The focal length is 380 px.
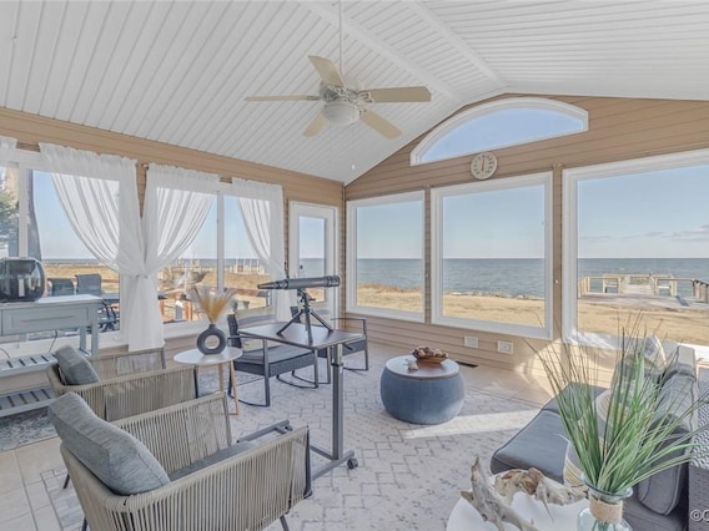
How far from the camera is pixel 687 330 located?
3600 mm

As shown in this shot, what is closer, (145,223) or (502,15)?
(502,15)

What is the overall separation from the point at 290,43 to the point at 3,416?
414 centimetres

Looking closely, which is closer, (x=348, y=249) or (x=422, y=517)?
(x=422, y=517)

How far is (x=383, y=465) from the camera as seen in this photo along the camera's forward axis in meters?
2.57

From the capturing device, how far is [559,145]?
4.25 m

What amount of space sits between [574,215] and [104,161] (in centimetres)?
512

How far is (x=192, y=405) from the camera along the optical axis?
198 centimetres

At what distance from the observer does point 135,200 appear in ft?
13.8

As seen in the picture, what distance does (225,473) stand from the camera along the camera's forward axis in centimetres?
141

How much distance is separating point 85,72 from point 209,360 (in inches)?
106

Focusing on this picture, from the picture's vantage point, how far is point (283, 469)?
1589 mm

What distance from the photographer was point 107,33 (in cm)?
304

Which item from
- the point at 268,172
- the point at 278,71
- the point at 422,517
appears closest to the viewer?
the point at 422,517

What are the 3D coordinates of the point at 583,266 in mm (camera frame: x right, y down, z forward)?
(2585, 7, 4155)

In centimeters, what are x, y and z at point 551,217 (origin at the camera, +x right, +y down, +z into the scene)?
(230, -56, 432)

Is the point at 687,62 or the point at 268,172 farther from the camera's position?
the point at 268,172

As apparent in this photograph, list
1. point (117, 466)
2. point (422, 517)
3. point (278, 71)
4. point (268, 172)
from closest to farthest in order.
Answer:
point (117, 466), point (422, 517), point (278, 71), point (268, 172)

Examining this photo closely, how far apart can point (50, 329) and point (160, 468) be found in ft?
9.37

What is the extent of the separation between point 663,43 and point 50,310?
5386 millimetres

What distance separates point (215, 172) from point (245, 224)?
2.49 ft

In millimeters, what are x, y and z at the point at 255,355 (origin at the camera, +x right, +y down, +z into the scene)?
(-970, 891, 3764)

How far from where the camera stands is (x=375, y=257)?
6.31 meters
